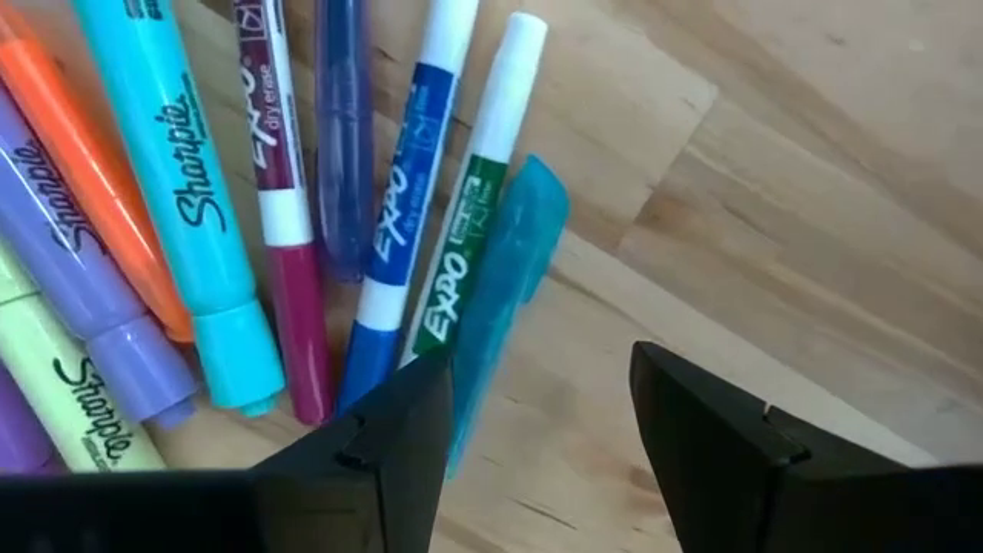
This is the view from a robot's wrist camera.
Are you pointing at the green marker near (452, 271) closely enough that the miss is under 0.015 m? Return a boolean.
False

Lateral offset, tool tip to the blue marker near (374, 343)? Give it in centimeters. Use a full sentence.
I need to move sideways to line up with the blue marker near (374, 343), and the move is 4.1 cm to the left.

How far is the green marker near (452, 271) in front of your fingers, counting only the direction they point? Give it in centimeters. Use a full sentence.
The approach depth from the fingertips to the green marker near (452, 271) is about 1.4 cm.

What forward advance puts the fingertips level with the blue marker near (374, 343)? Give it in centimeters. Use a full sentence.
Along where the gripper points, the separation between its tips and the blue marker near (374, 343) is 1.2 cm.

